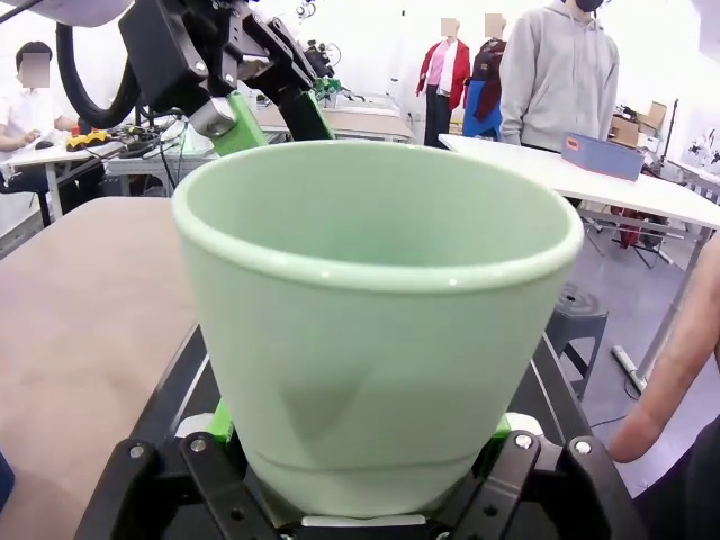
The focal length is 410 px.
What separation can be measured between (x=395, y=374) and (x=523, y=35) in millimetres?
1607

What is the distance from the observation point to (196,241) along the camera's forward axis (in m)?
0.060

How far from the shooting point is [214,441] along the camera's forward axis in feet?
0.307

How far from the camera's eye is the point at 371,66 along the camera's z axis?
318.5 cm

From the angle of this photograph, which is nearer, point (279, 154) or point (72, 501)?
point (279, 154)

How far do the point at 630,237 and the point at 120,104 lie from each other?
3.569m

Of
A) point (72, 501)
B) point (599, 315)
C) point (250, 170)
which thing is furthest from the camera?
point (599, 315)

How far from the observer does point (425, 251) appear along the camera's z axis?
12.6 centimetres

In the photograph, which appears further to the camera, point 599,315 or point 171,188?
point 171,188

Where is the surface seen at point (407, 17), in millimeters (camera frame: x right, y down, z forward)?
(410, -2303, 3053)

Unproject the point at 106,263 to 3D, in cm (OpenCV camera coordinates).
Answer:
(-27.0, -1.6, 37.2)

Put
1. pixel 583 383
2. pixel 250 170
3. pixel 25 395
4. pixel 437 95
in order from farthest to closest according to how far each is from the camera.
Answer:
pixel 437 95 > pixel 583 383 > pixel 25 395 > pixel 250 170

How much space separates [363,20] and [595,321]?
2996 mm

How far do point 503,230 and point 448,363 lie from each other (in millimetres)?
57

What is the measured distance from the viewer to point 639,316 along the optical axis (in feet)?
6.624

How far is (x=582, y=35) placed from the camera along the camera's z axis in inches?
46.49

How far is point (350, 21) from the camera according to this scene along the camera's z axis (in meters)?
2.951

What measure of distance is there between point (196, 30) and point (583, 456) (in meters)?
0.227

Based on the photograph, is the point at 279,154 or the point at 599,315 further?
the point at 599,315

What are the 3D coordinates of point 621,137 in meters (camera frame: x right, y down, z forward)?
(2.543, -1.381, 3.237)

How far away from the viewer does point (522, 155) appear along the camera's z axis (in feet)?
3.775

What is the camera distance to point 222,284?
0.061 metres

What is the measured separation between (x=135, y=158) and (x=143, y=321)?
1.366m
